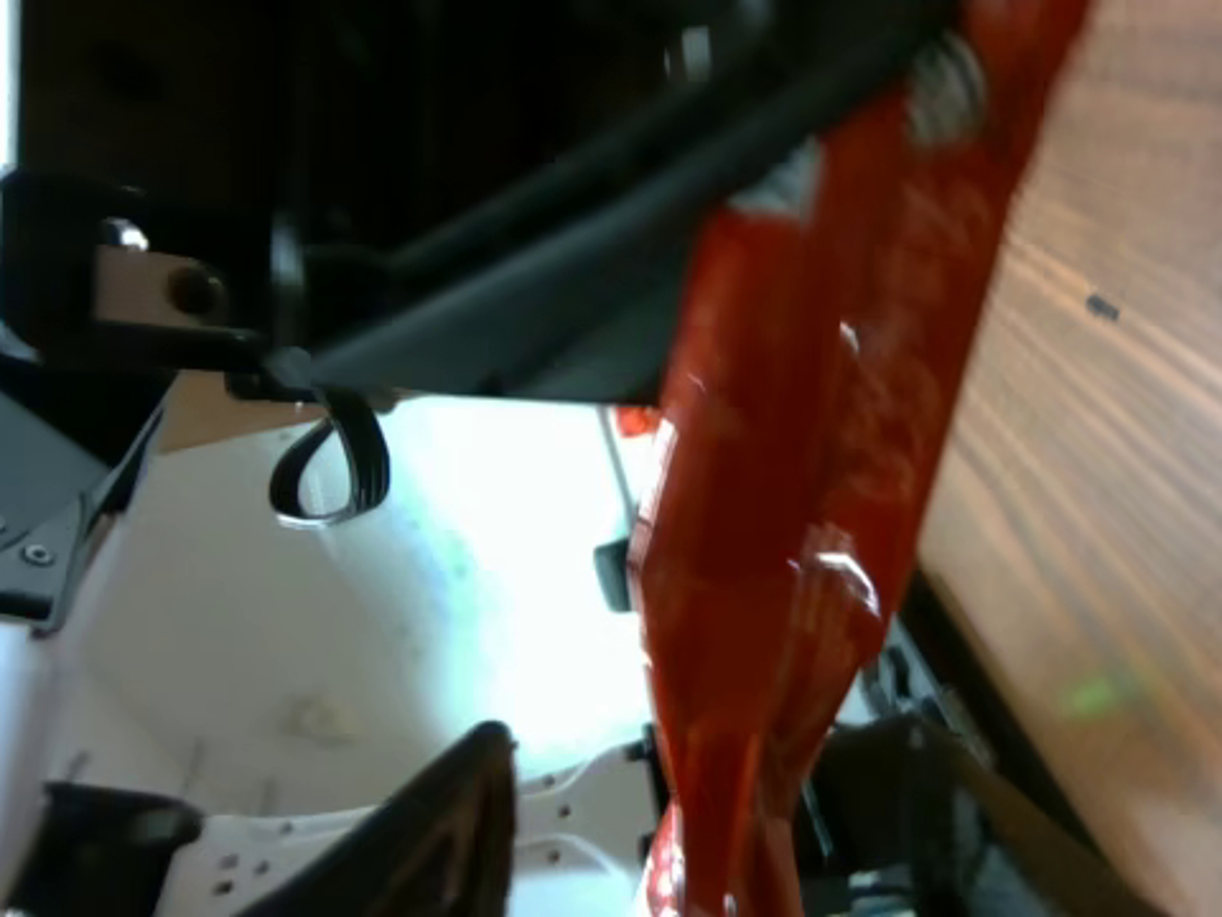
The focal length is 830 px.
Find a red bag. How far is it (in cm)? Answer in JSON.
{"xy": [846, 255], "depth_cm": 7.2}
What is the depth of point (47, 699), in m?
0.235
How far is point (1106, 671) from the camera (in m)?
0.274
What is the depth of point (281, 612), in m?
2.413
